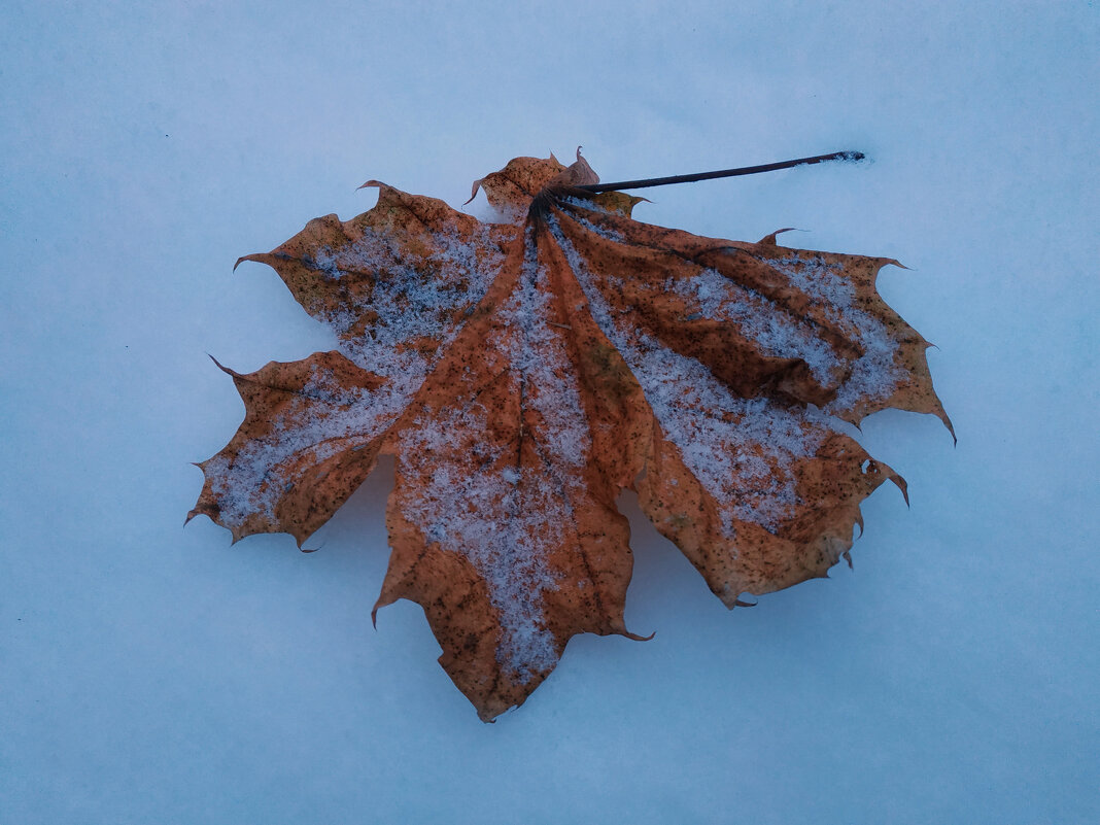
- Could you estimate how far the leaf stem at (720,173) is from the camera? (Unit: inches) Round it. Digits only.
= 6
